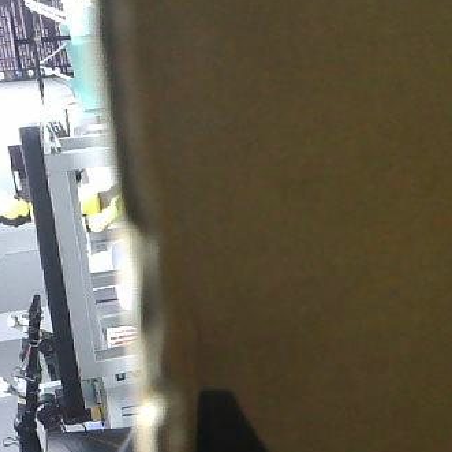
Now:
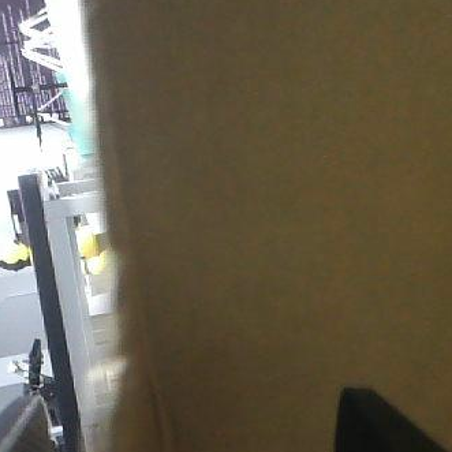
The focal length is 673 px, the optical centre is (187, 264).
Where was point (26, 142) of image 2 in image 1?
[28, 97]
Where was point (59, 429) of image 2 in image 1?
[58, 383]
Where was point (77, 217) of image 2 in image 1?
[78, 173]
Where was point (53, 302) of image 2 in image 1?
[54, 258]
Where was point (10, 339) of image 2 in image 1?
[9, 295]
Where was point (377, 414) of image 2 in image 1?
on the gripper
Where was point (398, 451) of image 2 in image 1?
on the gripper
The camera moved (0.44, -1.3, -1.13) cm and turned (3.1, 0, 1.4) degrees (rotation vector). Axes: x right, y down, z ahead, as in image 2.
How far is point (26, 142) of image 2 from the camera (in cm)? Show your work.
Same point in image 1: (28, 97)
Lens distortion: small
With the camera's turn undone = (28, 97) rotated by (-3.1, 0, -1.4) degrees = (26, 139)
Shift in y = 139 - 142 = -3 px, too small to triangulate
Depth by eye ≈ 515.1 cm
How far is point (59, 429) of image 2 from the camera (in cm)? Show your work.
Same point in image 1: (58, 383)
Lens distortion: small
With the camera's turn undone = (58, 383) rotated by (-3.1, 0, -1.4) degrees = (60, 424)
Shift in y = 424 - 429 = -5 px, too small to triangulate
Depth by eye ≈ 225.7 cm
